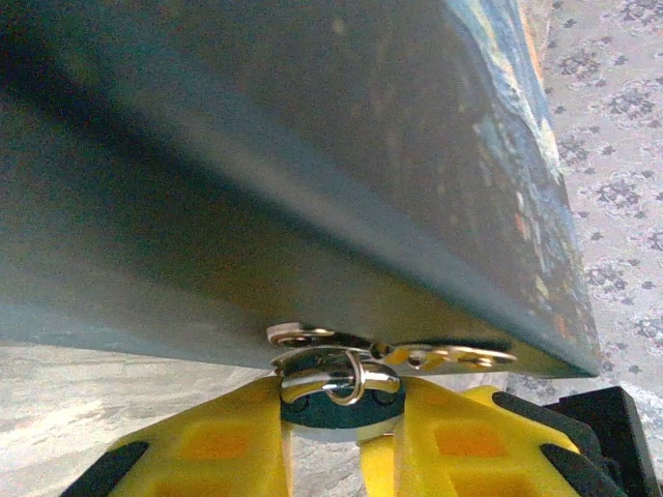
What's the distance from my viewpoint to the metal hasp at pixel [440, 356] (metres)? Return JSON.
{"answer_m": 0.077}
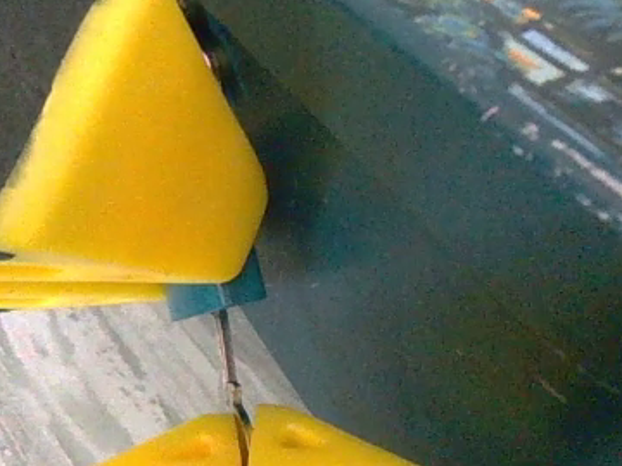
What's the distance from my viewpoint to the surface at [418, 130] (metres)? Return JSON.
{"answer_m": 0.067}
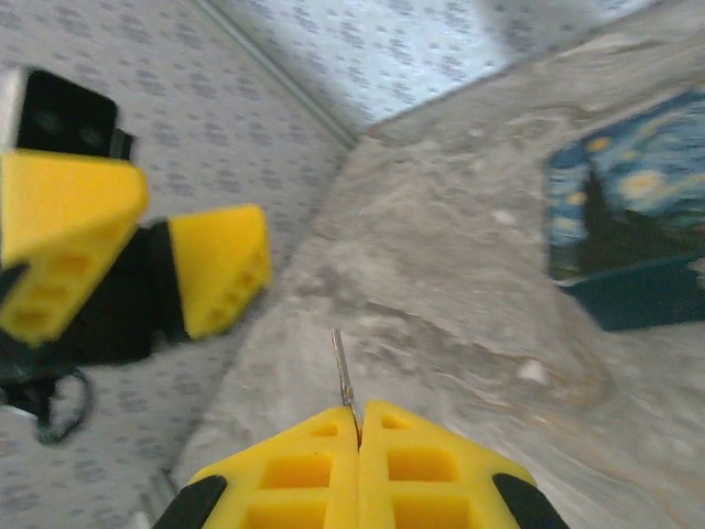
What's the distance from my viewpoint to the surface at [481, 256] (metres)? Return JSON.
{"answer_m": 0.442}
